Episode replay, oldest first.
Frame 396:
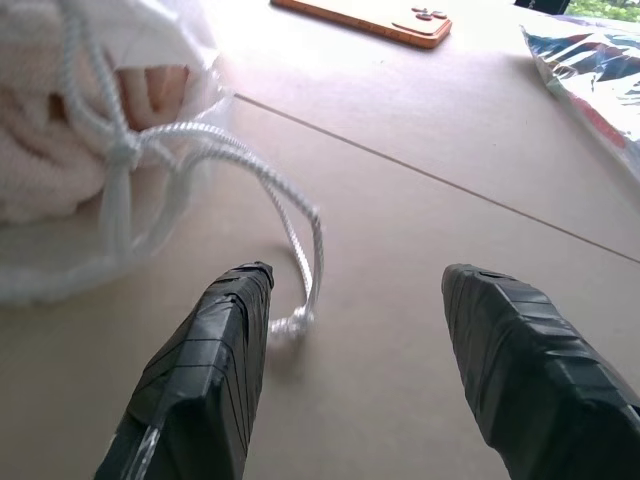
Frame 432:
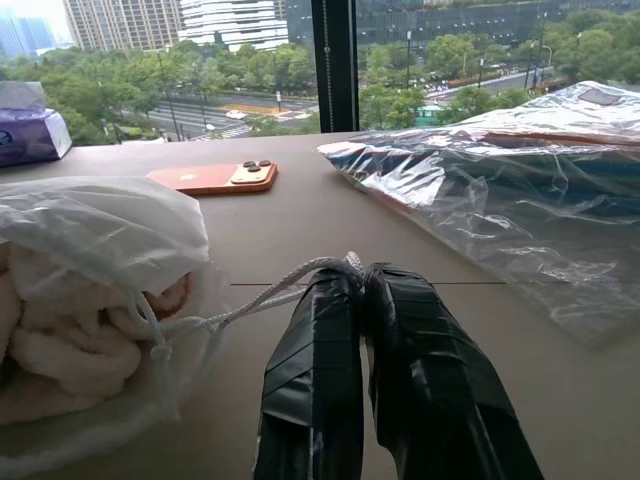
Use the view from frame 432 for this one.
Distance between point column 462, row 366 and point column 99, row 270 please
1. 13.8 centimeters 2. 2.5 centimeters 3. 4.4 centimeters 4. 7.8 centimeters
1.
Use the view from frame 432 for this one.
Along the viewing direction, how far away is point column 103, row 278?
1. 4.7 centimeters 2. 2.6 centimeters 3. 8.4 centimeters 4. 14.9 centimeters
4.
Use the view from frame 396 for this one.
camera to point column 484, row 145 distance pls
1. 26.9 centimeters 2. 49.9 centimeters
1.
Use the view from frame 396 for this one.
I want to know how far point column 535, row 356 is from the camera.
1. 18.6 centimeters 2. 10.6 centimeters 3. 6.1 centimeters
3.
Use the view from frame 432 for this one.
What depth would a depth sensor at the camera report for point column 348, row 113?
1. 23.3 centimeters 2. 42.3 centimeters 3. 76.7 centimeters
3.
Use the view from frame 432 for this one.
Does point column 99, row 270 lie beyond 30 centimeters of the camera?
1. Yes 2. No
2.
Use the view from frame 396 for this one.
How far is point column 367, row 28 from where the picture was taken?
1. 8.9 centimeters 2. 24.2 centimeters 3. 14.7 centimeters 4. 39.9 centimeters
4.
